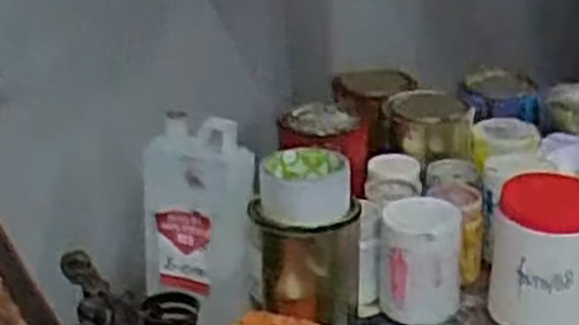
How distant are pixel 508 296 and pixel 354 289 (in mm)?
159

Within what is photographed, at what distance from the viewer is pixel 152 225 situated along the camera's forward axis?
0.952 m

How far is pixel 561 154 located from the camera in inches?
45.43

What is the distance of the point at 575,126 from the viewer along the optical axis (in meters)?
1.186

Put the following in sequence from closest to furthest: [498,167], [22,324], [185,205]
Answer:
[22,324]
[185,205]
[498,167]

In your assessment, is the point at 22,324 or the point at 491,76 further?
the point at 491,76

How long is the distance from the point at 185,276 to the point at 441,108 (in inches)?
16.55

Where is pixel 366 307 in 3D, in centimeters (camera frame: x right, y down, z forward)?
(8.1, 15.4, 101.1)

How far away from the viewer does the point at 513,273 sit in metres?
0.933

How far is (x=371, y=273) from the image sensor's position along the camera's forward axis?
99.8cm

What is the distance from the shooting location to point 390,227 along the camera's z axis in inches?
38.37

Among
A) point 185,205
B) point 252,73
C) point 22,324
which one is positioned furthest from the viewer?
point 252,73

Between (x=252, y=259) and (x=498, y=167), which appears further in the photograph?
(x=498, y=167)

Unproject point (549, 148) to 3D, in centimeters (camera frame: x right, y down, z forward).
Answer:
(31.0, -1.7, 115.0)

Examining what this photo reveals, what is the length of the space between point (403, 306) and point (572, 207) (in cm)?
20.1

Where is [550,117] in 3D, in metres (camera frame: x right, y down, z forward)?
(0.323, -0.055, 1.196)

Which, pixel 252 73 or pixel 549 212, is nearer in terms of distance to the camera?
pixel 549 212

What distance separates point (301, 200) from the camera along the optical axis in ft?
2.912

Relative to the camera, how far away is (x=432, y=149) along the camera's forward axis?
1162 mm

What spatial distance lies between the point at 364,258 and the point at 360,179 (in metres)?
0.136

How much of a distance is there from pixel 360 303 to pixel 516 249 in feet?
0.589

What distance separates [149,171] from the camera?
0.936 meters

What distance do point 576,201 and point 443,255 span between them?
0.463 feet
